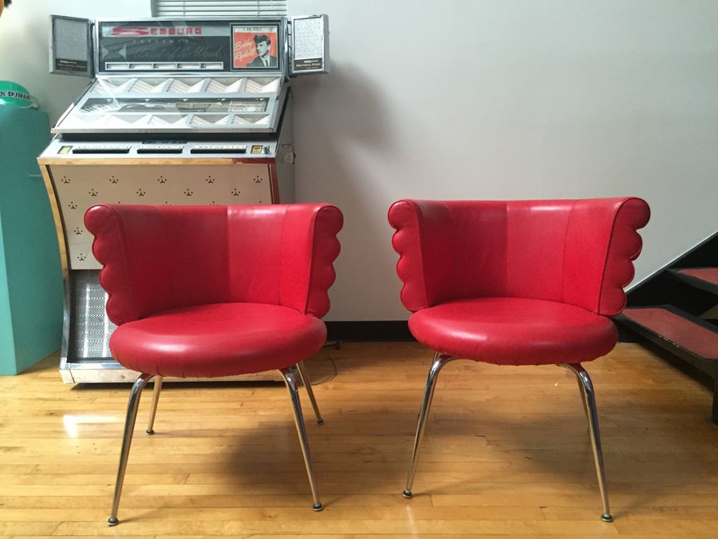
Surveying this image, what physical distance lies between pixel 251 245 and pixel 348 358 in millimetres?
974

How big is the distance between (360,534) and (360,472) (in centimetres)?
24

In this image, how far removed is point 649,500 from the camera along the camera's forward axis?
1.15 m

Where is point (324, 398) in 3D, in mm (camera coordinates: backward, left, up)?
(-1724, 129, -482)

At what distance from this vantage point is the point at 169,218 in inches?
50.3

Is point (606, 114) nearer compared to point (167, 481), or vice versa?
point (167, 481)

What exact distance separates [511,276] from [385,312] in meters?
1.03

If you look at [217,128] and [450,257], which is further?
[217,128]

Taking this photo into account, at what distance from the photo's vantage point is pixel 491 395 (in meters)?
1.75

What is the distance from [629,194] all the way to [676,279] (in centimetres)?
47

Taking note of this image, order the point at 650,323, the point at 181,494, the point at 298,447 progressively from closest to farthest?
the point at 181,494
the point at 298,447
the point at 650,323

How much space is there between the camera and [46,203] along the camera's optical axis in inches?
82.1

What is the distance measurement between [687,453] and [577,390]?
1.49ft

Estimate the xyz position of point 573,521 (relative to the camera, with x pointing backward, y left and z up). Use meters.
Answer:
(-1.07, -0.50, -0.58)

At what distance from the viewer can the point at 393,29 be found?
2131mm

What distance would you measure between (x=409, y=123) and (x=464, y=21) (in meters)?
0.52

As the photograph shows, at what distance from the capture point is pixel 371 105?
218 centimetres

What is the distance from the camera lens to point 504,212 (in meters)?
1.41

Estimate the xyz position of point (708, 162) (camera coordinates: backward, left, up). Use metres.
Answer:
(-2.21, -1.67, 0.51)

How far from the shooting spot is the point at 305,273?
120 centimetres

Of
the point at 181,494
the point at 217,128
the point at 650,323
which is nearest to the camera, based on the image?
the point at 181,494

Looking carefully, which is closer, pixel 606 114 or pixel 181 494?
pixel 181 494

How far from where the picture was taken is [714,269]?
2.21 metres
